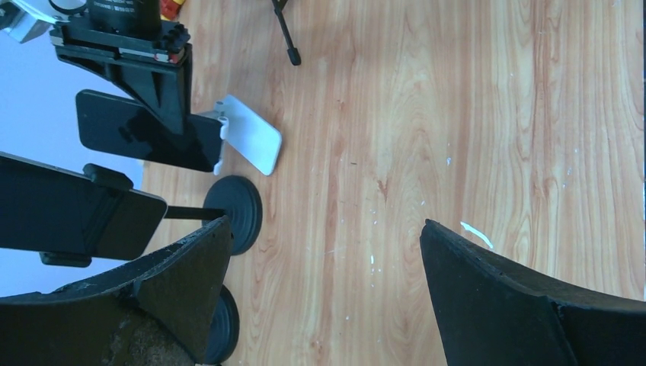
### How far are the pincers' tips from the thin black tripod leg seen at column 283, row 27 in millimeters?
approx. 348mm

